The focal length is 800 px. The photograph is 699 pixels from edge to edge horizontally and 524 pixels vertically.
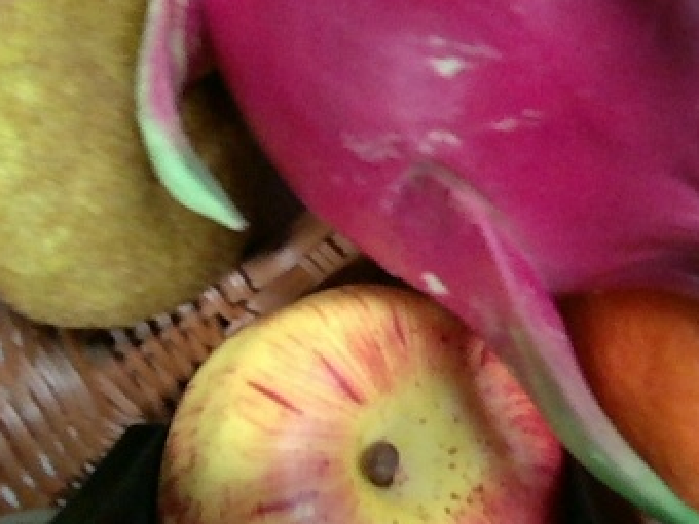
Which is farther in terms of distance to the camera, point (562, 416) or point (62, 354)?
point (62, 354)

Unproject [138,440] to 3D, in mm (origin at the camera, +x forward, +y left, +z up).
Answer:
(152, 38, -32)

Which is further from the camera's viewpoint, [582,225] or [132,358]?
[132,358]

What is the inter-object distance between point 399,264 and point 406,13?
0.04 meters

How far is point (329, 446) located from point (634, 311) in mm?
56

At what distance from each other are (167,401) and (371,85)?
0.12 meters

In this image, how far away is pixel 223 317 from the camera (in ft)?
0.64

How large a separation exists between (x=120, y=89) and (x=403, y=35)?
58 millimetres

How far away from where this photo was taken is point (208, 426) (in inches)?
5.30

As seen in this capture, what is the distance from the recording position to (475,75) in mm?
97

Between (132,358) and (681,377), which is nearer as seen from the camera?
(681,377)

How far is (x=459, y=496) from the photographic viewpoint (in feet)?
0.43

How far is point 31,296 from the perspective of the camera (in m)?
0.14

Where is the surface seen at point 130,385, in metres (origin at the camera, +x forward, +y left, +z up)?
(0.190, 0.050, -0.028)

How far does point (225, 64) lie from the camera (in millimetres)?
125

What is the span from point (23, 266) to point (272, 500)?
0.188ft

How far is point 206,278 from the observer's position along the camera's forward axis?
157 mm

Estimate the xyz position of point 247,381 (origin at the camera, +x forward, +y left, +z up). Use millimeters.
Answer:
(135, 16, -19)

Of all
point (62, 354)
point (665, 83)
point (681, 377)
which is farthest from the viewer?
point (62, 354)

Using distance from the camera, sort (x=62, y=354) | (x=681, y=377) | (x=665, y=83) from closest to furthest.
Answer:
(x=665, y=83) → (x=681, y=377) → (x=62, y=354)

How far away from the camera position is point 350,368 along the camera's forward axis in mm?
134

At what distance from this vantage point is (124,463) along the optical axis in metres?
0.14
